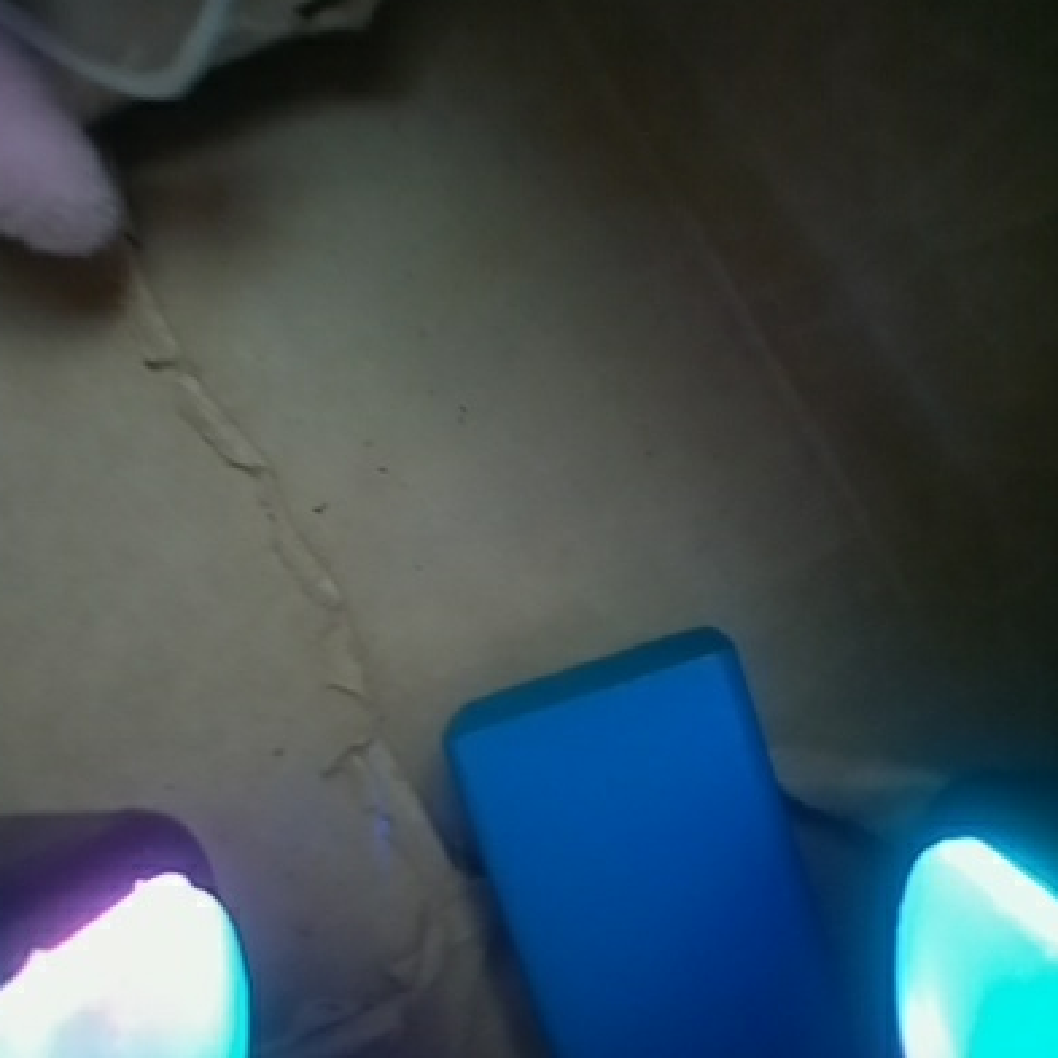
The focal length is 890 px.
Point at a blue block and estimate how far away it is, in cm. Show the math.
Location: (620, 790)
Endpoints: (532, 984), (806, 894)
Size in the image = √((806 − 532)² + (984 − 894)²) = 288 px
Physical size ≈ 3.0 cm
Distance = focal length × physical size ÷ size in the image = 890 × 3.0 ÷ 288 = 9.3 cm
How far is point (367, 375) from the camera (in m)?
0.115
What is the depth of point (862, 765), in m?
0.109
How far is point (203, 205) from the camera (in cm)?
11.4
